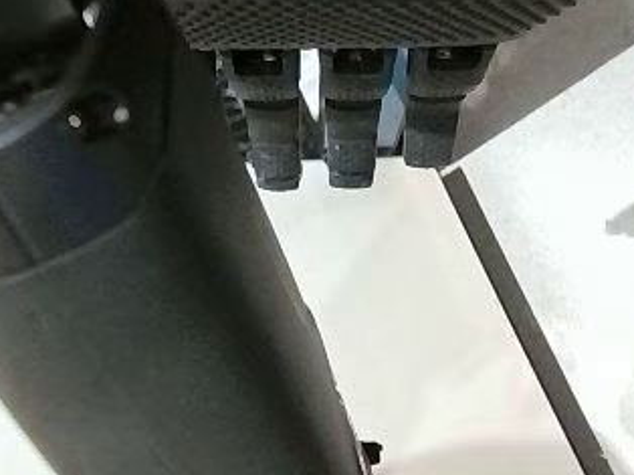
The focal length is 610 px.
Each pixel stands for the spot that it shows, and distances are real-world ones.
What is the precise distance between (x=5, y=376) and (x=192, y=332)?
19 millimetres

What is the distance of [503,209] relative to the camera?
3.064ft

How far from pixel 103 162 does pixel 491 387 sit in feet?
2.361

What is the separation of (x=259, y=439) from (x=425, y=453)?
0.566 meters

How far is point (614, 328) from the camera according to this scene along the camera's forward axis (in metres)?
0.813

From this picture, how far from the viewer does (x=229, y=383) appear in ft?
0.209

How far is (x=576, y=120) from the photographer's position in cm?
84.6

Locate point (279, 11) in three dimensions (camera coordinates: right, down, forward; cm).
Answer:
(-0.5, -2.9, 8.3)

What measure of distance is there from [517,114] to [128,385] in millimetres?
924

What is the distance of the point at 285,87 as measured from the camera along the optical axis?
0.518 feet

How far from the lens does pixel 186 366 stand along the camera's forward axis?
6.1 cm

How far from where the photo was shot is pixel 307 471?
7.4cm

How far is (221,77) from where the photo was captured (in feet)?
0.495

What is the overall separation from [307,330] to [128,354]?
2.6cm

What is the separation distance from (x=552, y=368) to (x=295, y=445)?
0.857 m

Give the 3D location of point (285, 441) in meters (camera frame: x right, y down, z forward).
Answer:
(-0.004, 0.024, 0.070)

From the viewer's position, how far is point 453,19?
87 mm

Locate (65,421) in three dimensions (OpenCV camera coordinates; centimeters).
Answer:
(-2.5, 1.8, 6.0)
